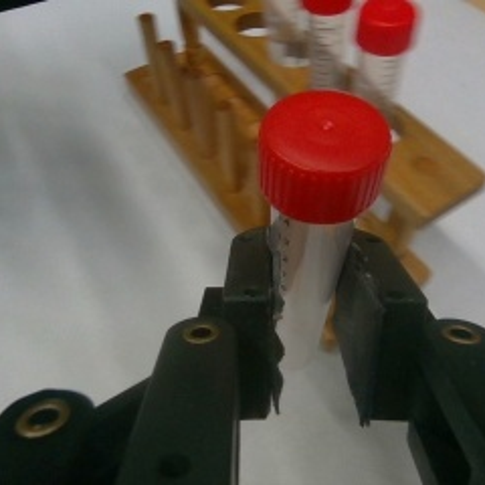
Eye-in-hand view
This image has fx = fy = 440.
### Suppose the image is mirrored so that its left and right trade places. Is the red cap seen at (324,128) then on the right or left side?
left

### If I pad the canvas so the wooden tube rack seen at (427,186) ends up centred, which side needs the extra padding, right or left?
right

### For someone facing the lens head-on, which arm, left or right, could reach the red cap seen at (324,128) without crossing their body?
left

### To tow the wooden tube rack seen at (427,186) closer to the centre of the photo, which side of it should the rope be tied to, left or right?
left

